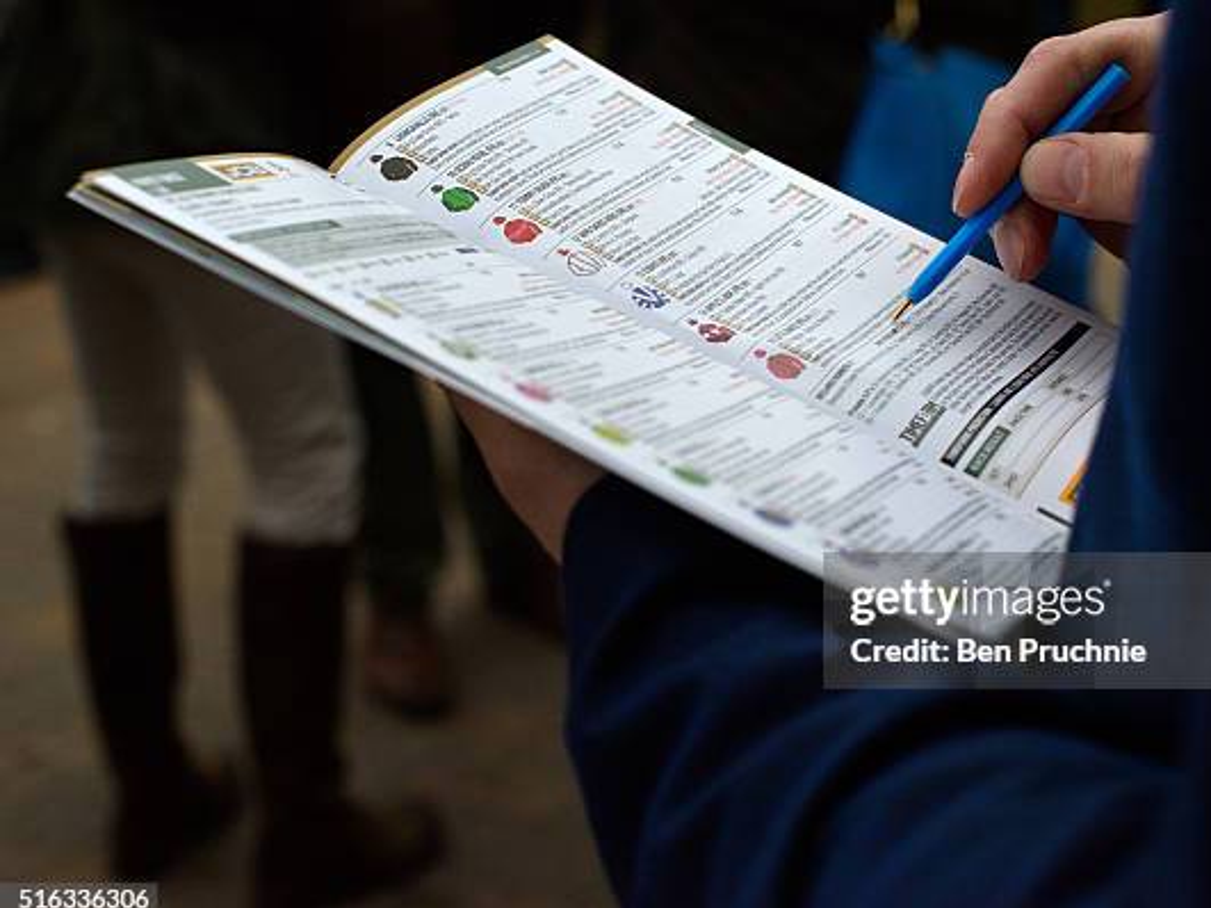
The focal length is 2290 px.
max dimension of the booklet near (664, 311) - 29.9 centimeters
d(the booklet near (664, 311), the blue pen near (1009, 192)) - 11.1 centimeters
